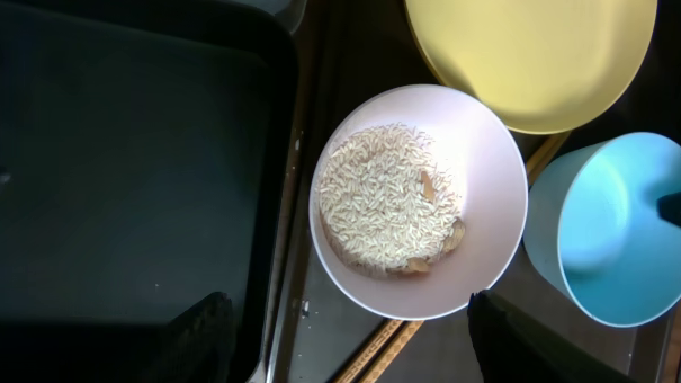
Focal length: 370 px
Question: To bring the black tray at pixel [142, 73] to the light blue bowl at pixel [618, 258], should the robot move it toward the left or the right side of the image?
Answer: right

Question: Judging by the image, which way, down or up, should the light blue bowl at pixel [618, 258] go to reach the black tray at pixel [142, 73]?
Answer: up

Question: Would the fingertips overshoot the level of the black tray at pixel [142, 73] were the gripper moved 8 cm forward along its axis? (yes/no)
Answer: no

